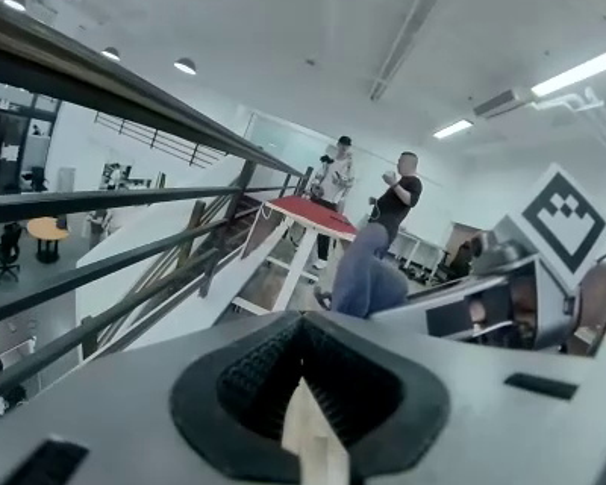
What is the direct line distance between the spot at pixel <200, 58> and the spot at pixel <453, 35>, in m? 5.67 meters
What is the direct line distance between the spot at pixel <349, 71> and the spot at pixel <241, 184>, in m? 4.56 meters
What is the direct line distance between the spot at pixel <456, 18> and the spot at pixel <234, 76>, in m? 5.08 meters
